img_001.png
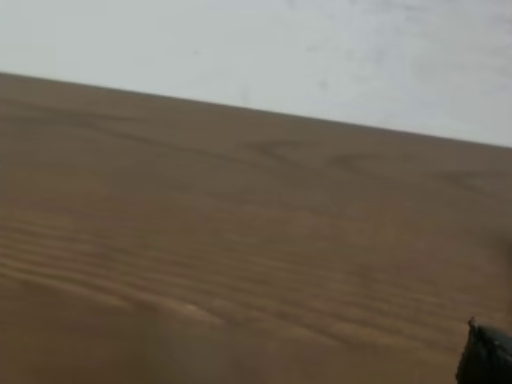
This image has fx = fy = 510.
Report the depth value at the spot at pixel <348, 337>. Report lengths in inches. Its depth is about 13.1 in.
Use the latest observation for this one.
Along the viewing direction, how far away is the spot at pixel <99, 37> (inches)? Depth: 23.2 in.
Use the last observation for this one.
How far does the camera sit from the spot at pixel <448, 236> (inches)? I'd say 17.6 in.
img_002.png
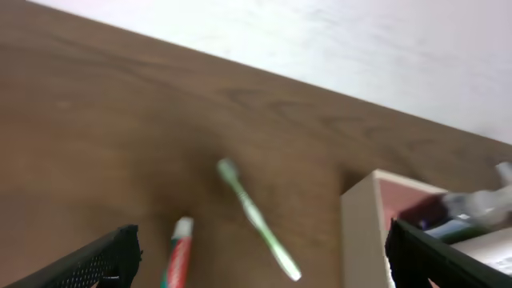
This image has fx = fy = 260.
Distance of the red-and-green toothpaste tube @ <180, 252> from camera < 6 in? no
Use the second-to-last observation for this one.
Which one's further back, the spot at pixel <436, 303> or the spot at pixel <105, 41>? The spot at pixel <105, 41> is the more distant one.
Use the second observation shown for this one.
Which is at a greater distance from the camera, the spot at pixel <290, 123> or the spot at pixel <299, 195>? The spot at pixel <290, 123> is the more distant one.
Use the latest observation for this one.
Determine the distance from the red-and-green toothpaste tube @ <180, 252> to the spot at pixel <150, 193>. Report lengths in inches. Straight line: 3.7 in.
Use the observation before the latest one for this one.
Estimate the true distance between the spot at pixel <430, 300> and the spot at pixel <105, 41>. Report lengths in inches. Approximately 17.9 in.
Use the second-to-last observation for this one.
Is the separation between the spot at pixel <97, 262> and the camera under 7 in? no
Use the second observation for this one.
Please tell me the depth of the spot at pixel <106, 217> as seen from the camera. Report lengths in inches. Around 12.3 in.
